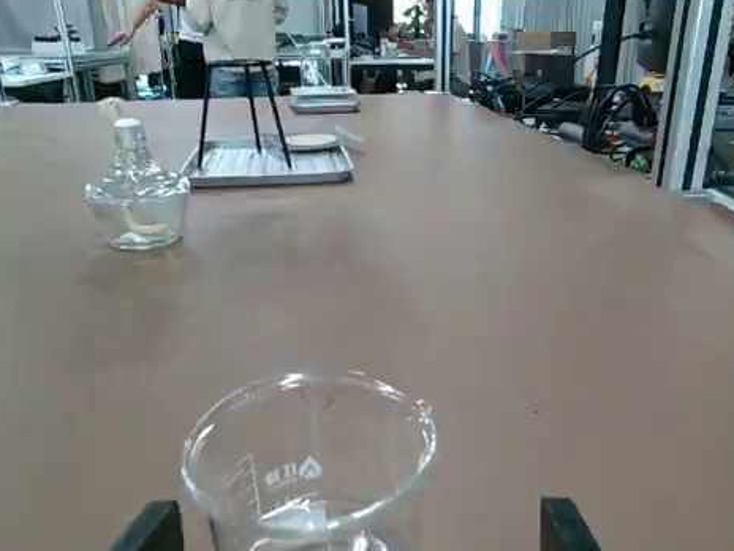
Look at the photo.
Of point (302,157) and point (597,505), the one farther from the camera is point (302,157).
The depth of point (495,184) is 68.9 cm.
The 3D distance between point (405,323) and point (711,273) comes to 23.6 cm.
The distance from the camera to point (454,178) is 71.8 cm.
Between point (711,273) and point (480,102), the more distant from the lens is point (480,102).
Straight-line distance, point (597,505) to point (454,178): 53.9 cm.
Relative to the camera, point (405,323) sits at a depth of 36.3 cm.
The segment joining point (480,102) and point (495,184) has a length of 83.8 cm.
